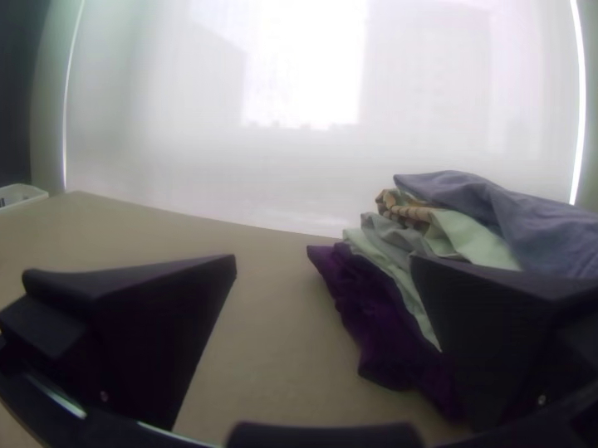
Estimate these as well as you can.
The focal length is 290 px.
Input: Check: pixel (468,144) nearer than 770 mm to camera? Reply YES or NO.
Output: YES
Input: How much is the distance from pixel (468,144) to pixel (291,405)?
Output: 629 mm
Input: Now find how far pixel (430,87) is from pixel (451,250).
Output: 500 mm
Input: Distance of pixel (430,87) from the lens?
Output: 543 mm
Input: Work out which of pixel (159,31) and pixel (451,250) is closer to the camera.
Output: pixel (451,250)
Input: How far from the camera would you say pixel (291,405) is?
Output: 202 mm
